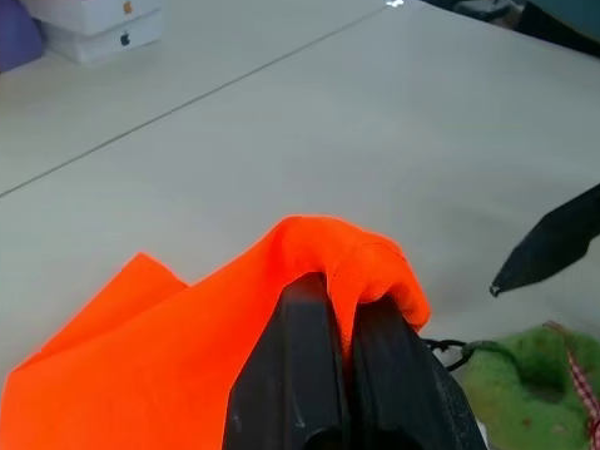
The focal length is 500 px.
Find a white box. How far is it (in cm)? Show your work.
Position in the image: (79, 48)
Opposite edges: (45, 44), (160, 31)
Span in the image = sqrt((160 - 45)**2 + (44 - 31)**2) = 116 px
True span ~ 10.1 cm
Depth = focal length * true span / span in the image = 500 * 10.1 / 116 = 43.5 cm
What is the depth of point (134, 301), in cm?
20.8
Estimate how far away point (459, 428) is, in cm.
6.2
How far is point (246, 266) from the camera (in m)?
0.12
